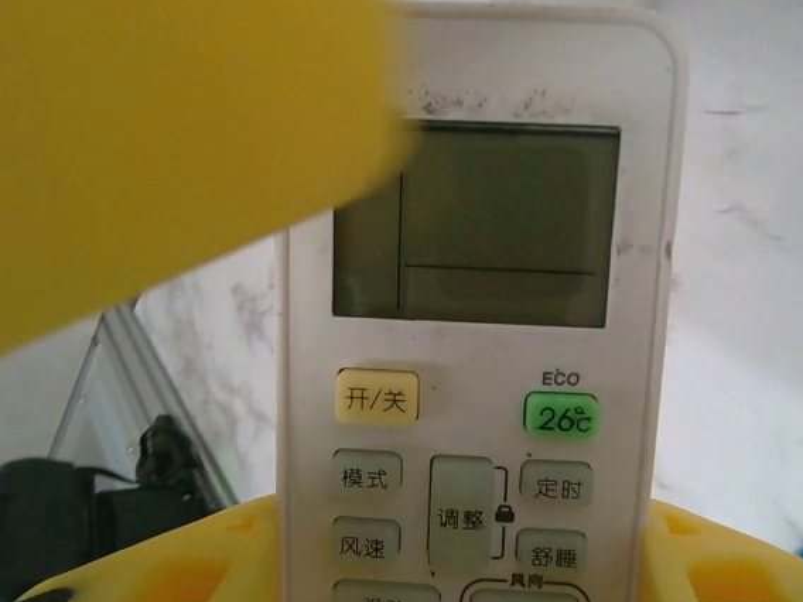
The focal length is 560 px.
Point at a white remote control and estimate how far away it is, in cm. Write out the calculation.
Pixel: (472, 313)
Edge pixels: (280, 327), (663, 334)
Size in the image = √((663 - 280)² + (334 - 327)²) = 383 px
Physical size ≈ 5.2 cm
Distance = focal length × physical size / size in the image = 560 × 5.2 / 383 = 7.6 cm
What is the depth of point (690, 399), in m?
0.210
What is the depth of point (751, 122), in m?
0.209
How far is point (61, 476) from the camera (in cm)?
36.1
